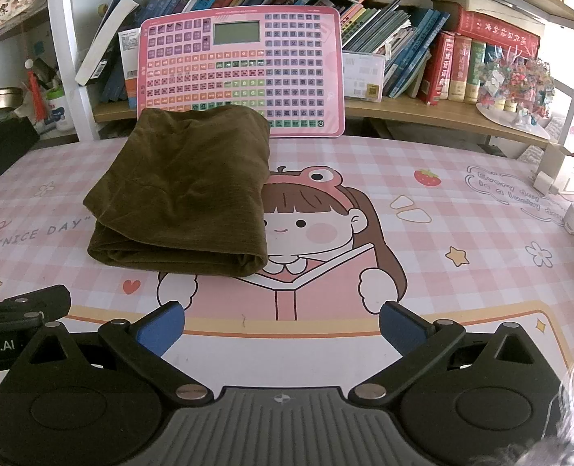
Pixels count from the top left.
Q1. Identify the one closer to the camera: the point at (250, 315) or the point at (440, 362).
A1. point at (440, 362)

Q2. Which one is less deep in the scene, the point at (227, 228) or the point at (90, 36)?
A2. point at (227, 228)

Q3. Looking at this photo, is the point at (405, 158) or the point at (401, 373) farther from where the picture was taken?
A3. point at (405, 158)

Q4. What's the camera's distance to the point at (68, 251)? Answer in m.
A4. 0.255

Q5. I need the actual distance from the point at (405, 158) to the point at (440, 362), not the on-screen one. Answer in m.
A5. 0.376

